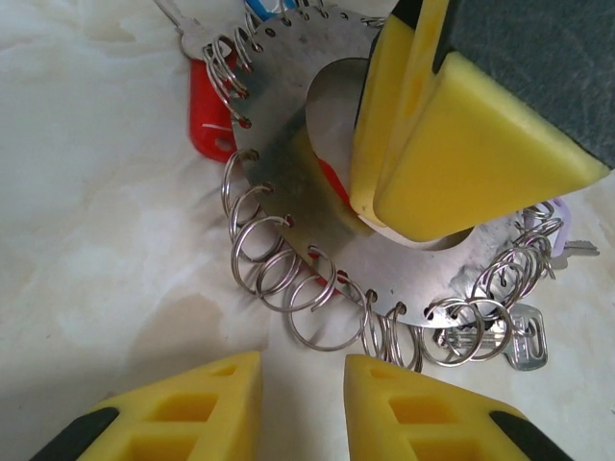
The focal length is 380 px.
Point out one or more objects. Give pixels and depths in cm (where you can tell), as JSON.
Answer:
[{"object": "thin silver split ring", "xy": [322, 312]}, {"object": "red plastic tag", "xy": [209, 110], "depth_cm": 12.3}, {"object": "small silver key", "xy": [524, 344], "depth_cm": 14.5}, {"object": "keyring", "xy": [307, 221]}]

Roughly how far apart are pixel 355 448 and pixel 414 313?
0.164 ft

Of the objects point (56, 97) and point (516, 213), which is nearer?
point (56, 97)

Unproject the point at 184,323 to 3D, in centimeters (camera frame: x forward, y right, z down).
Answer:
(9.8, -3.0, 2.3)

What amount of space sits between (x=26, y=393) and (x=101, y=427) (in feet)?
0.109

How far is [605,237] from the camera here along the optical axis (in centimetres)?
20.6

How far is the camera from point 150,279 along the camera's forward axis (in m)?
0.099

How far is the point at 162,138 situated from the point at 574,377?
179mm

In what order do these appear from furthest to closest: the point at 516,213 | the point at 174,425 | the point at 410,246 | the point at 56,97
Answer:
the point at 516,213, the point at 410,246, the point at 56,97, the point at 174,425

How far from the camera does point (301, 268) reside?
4.68 inches

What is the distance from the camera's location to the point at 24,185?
9.5 centimetres

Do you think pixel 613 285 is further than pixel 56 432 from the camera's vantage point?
Yes

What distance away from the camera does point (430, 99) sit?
66 millimetres

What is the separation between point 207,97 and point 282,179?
39 mm

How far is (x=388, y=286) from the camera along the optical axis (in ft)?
0.389

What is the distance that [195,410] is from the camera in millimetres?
73

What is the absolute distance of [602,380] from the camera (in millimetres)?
156

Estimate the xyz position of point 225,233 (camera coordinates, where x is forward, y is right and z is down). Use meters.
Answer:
(0.113, -0.023, 0.000)
